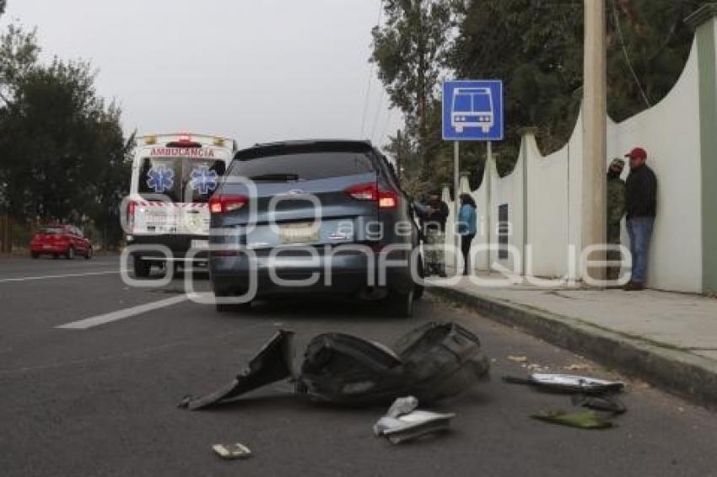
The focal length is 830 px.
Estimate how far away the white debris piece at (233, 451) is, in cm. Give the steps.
Opposite edges: (213, 451), (250, 449)
True span ≈ 16.2 cm
Span in the image = sqrt((250 - 213)^2 + (451 - 449)^2) = 37 px
Distance = focal length * true span / span in the image = 830 * 16.2 / 37 = 363.4 cm
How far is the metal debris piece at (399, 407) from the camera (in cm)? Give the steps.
Opposite edges: (385, 414), (418, 403)
True span ≈ 17.2 cm
Span in the image = sqrt((418 - 385)^2 + (414 - 403)^2) = 35 px
Distance = focal length * true span / span in the image = 830 * 17.2 / 35 = 407.9 cm
